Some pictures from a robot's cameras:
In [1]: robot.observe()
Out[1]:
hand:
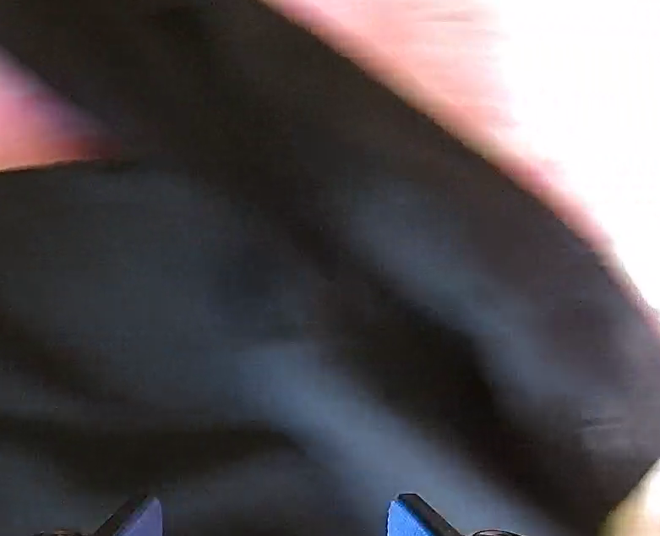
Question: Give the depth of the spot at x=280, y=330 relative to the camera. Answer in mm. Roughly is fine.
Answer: 338 millimetres

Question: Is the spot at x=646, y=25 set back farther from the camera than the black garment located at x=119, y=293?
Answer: yes

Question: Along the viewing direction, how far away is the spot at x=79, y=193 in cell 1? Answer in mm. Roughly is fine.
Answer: 328 millimetres

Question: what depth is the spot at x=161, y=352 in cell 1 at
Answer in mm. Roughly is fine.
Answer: 312 millimetres

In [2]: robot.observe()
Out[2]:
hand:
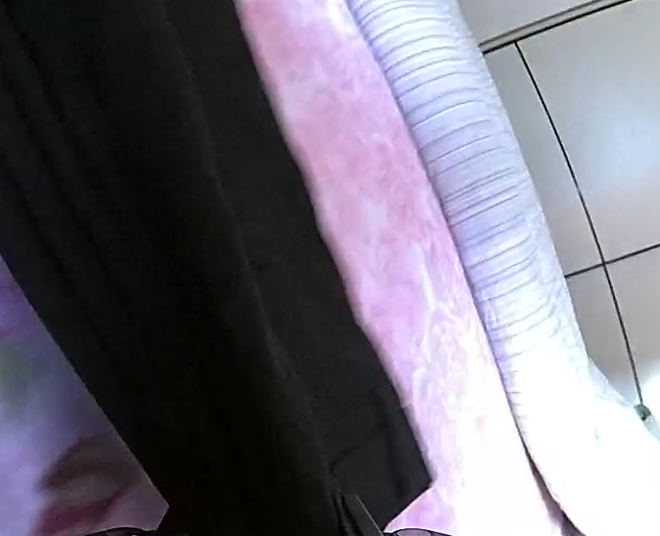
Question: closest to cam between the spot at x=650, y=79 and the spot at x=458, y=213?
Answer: the spot at x=458, y=213

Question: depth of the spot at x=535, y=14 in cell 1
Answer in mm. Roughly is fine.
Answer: 549 millimetres

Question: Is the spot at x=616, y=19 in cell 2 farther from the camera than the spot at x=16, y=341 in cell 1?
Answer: yes

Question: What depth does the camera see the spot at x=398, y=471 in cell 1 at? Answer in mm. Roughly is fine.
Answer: 333 millimetres

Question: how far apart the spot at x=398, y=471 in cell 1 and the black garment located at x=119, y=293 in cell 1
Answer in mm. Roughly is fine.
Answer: 178 millimetres

